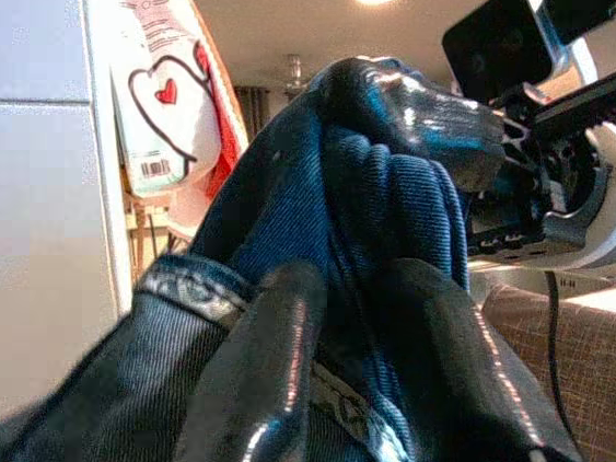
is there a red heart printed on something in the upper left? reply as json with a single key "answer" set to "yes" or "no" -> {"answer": "yes"}
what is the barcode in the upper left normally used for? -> scanning to identify a product
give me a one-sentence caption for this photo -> black robot grippers hold up a piece of dark blue denim clothing indoors.
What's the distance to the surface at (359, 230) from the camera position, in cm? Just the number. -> 11.0
